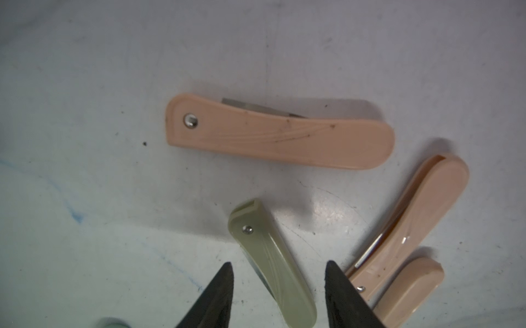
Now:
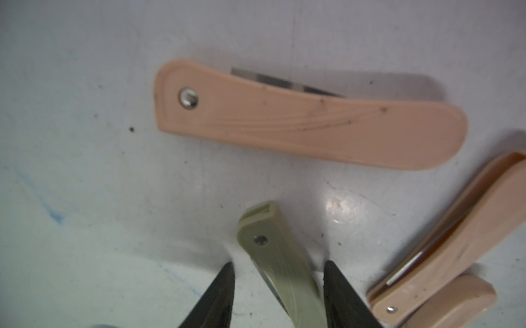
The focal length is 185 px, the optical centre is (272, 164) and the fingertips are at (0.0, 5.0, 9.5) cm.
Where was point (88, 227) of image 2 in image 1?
[104, 225]
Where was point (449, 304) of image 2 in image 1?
[407, 282]
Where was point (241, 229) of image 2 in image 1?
[231, 221]
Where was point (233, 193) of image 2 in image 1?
[225, 192]
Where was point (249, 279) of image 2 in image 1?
[240, 268]
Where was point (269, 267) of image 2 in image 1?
[256, 253]
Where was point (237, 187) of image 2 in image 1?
[228, 187]
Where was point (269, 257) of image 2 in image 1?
[255, 244]
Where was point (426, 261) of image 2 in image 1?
[382, 244]
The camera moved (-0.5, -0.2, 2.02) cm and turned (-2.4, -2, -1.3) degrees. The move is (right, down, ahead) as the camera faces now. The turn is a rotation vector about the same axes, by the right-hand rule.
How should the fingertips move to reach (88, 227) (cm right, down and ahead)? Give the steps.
In image 1: (104, 225)
Lens distortion: small
Without the rotation = (104, 225) rotated by (2.4, 2, 1.3) degrees = (116, 211)
Shift in x = 116 - 88 = 28 px
Pixels from centre = 116 - 272 = -156 px
Depth = (focal length × move right - pixels from centre × move ahead) / shift = (185 × (-0.5) - (-156) × 2.02) / 28 = (-92.5 - (-315.12)) / 28 = 222.62 / 28 = 8.0 cm
Right of the camera ≈ -8.0 cm
Down from the camera ≈ 2.5 cm
Offset = (right, down, depth) - fingertips = (-8.0, 2.5, 8.0) - (0.0, 5.0, 9.5) = (-8.0, -2.5, -1.5) cm
If I closed now, would that point be between the fingertips? no
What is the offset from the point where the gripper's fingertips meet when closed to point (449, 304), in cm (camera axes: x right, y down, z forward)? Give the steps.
In image 1: (407, 282)
Lens distortion: small
Without the rotation = (407, 282) rotated by (2.4, 2, 1.3) degrees = (411, 277)
Shift in x = 411 - 449 = -38 px
Pixels from centre = 411 - 272 = 139 px
Depth = (focal length × move right - pixels from centre × move ahead) / shift = (185 × (-0.5) - 139 × 2.02) / (-38) = (-92.5 - 280.78) / (-38) = -373.28 / (-38) = 9.8 cm
Right of the camera ≈ 9.5 cm
Down from the camera ≈ 7.0 cm
Offset = (right, down, depth) - fingertips = (9.5, 7.0, 9.8) - (0.0, 5.0, 9.5) = (9.5, 2.0, 0.3) cm
If I closed now, would that point be between the fingertips? no
